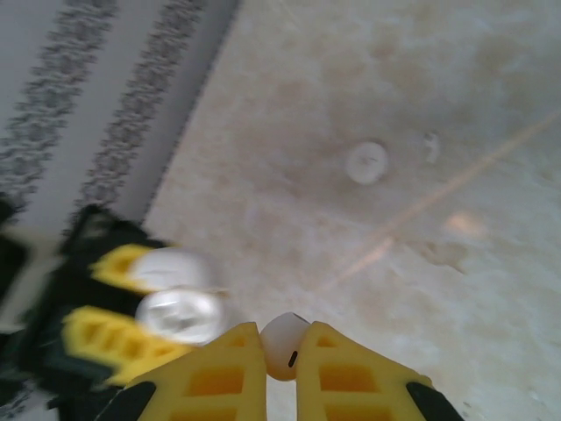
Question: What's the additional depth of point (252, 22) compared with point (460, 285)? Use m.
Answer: about 0.309m

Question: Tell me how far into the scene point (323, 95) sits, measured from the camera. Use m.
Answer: about 0.481m

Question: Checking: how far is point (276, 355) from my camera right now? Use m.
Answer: about 0.082m

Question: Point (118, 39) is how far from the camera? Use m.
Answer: about 0.596m

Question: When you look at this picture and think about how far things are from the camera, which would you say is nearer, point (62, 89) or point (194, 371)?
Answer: point (194, 371)

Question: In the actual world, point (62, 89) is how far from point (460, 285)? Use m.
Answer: about 0.637m

